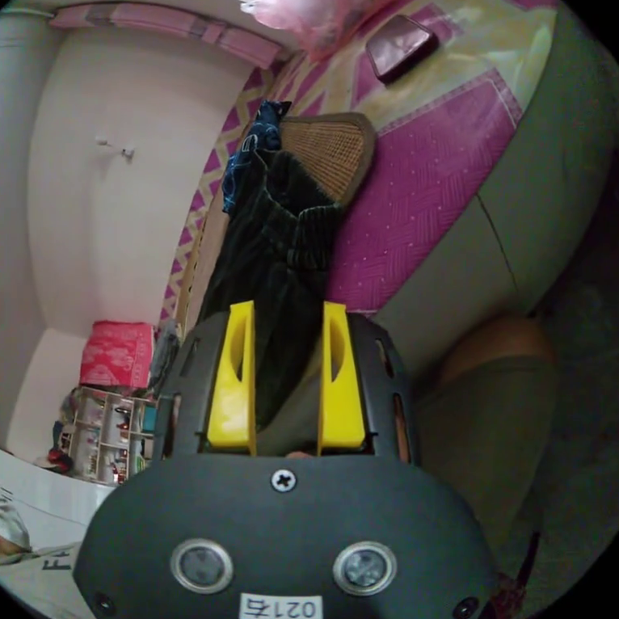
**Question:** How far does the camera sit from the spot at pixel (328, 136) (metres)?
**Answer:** Approximately 0.337m.

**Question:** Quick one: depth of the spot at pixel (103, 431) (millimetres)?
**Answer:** The camera is 2281mm from the spot at pixel (103, 431).

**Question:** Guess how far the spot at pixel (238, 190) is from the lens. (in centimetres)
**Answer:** 65.3cm, roughly.

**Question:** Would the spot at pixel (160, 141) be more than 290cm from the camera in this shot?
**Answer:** no

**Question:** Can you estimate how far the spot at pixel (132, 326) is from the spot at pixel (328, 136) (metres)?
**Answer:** Looks like 4.135m.

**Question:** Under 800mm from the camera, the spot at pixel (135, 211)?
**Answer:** no

